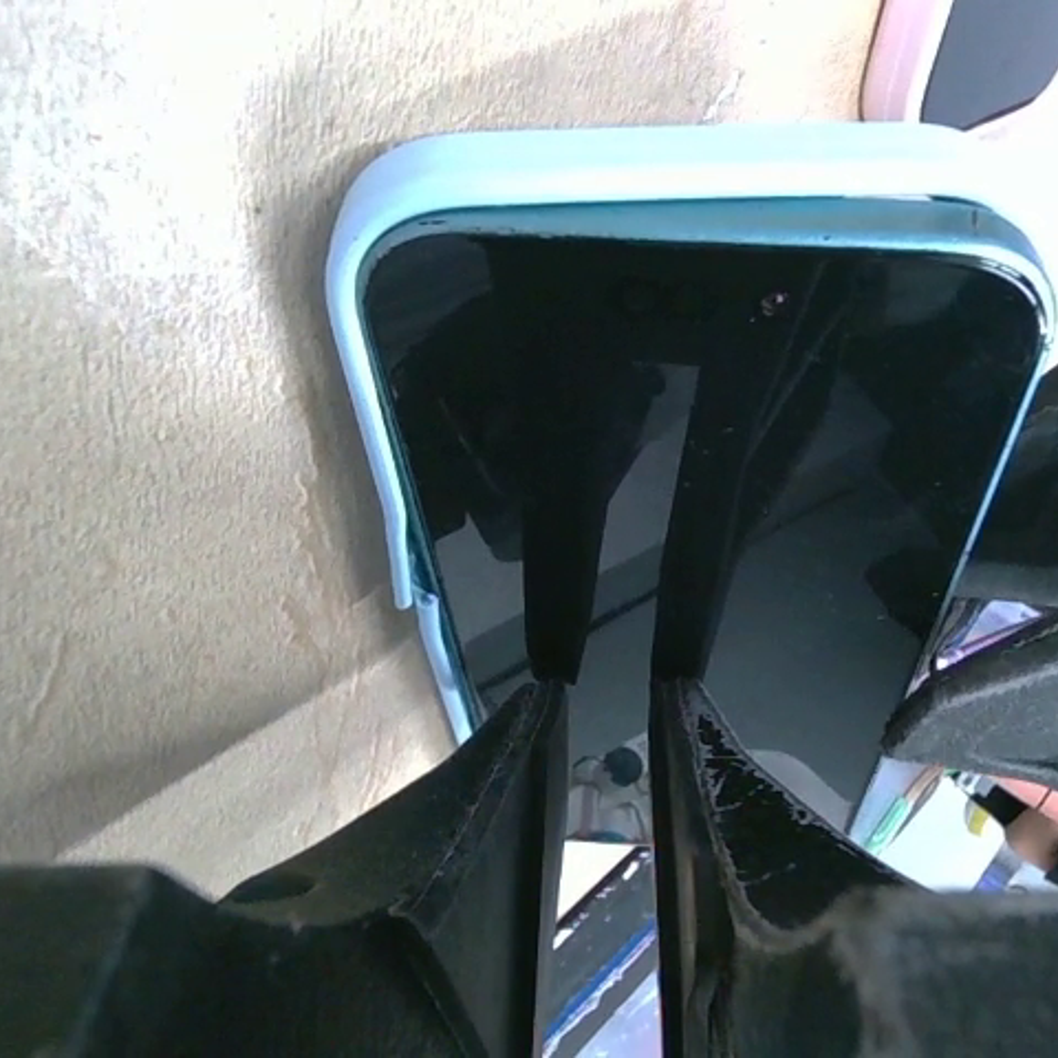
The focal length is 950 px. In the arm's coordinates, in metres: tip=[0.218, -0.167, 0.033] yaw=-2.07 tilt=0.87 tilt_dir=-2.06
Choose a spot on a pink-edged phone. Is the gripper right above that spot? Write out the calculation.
Pink-edged phone: pixel (968, 56)
Going straight down, the gripper lands at: (603, 691)
Offset right in the picture ~ 0.115 m
Offset up in the picture ~ 0.060 m
Picture right, in the arm's axes = (cos(yaw), sin(yaw)) = (cos(-2.07), sin(-2.07)) = (-0.479, -0.878)
Picture up, in the arm's axes = (-sin(yaw), cos(yaw)) = (0.878, -0.479)
Move = offset right * picture right + offset up * picture up = 0.115 * (-0.479, -0.878) + 0.060 * (0.878, -0.479) = (-0.002, -0.130) m
New position = tip + move = (0.218, -0.167) + (-0.002, -0.130) = (0.216, -0.297) m
Distance to move = sqrt((-0.002)**2 + (-0.130)**2) = 0.130 m
Lined up (within 0.02 m)? 0.130 >= 0.02, so no
